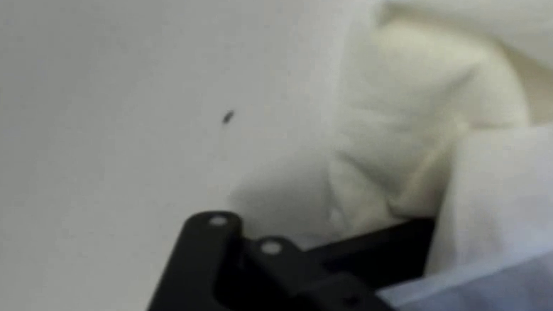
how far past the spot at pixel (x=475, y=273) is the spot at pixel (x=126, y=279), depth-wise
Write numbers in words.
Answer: five centimetres
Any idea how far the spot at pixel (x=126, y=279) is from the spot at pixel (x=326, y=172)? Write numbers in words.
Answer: seven centimetres
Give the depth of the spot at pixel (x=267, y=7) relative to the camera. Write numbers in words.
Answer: eleven centimetres
